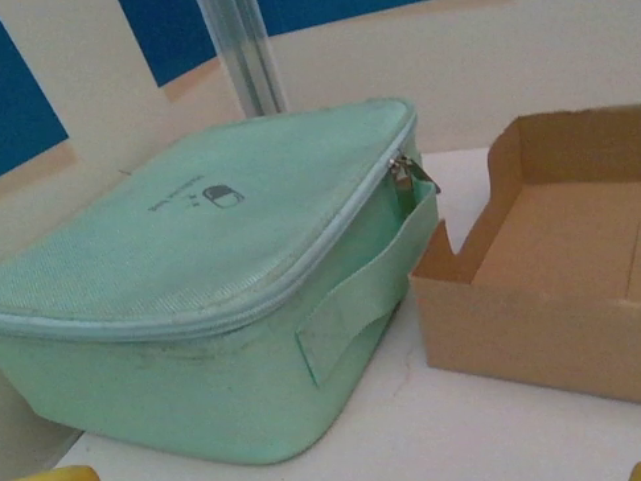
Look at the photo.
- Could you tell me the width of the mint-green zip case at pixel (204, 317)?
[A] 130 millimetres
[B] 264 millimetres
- B
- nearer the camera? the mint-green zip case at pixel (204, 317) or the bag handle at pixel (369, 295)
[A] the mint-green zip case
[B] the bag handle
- A
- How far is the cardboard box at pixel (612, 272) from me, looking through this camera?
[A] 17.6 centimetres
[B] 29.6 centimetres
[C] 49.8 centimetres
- B
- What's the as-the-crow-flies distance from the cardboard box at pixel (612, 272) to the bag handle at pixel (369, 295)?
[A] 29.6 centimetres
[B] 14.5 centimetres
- B
